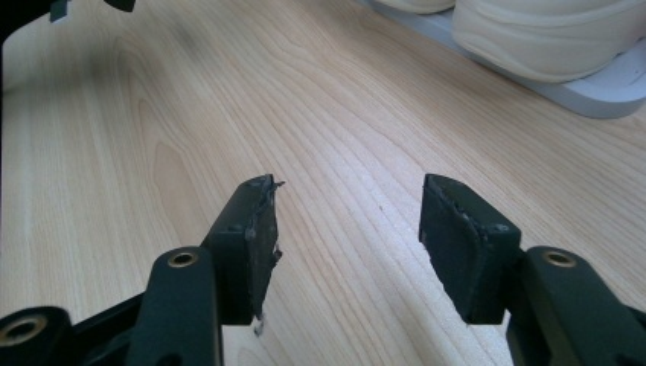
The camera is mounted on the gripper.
<question>is point <201, 29> more distant from the lens than point <402, 84></question>
<answer>Yes</answer>
<question>closest to cam between point <79, 154> and point <118, 348>?</question>
<answer>point <118, 348></answer>
<question>Can you tell how far point <75, 208> is from the camera? Use centimetres.</question>
<answer>22.8</answer>
<question>From the camera, how far is point <104, 209>? Use centimetres.</question>
<answer>22.1</answer>
<question>Say the depth of point <198, 189>. Use centimetres.</question>
<answer>21.0</answer>
